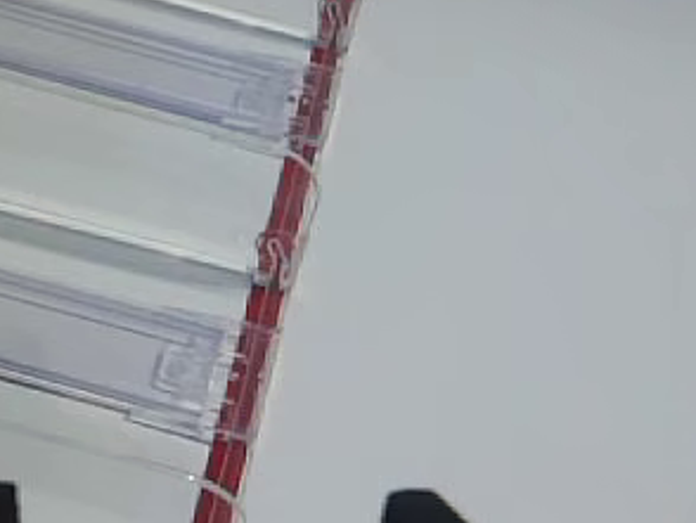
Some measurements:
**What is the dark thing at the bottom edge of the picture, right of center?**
a black gripper fingertip

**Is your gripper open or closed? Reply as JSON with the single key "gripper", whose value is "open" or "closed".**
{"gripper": "open"}

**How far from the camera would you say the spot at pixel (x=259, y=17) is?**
around 43.7 centimetres

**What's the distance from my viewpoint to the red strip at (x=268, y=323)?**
around 35.0 centimetres

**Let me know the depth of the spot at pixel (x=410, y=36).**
around 44.9 centimetres

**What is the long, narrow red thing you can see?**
a red strip along an edge

